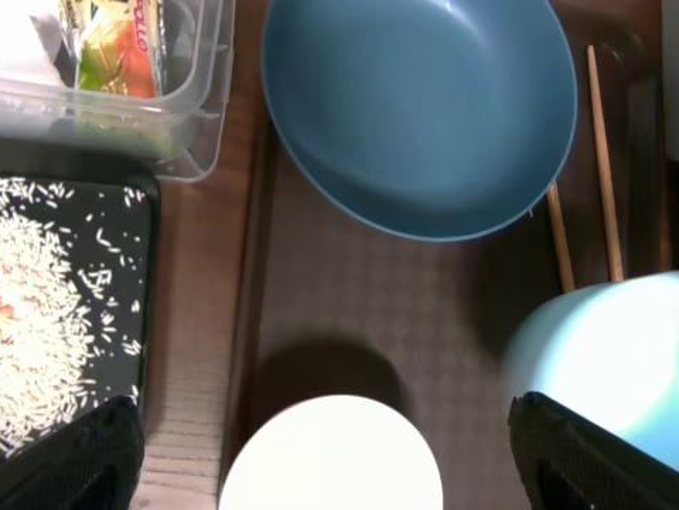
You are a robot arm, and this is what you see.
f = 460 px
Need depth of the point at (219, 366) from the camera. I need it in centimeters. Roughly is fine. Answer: Approximately 27 centimeters.
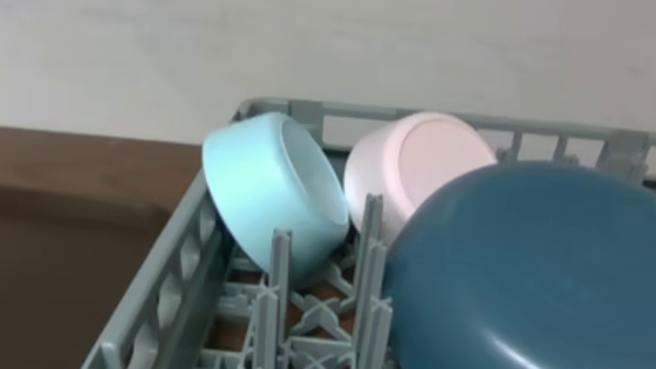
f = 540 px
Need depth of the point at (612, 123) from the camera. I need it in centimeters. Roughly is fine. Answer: Approximately 59 centimeters.
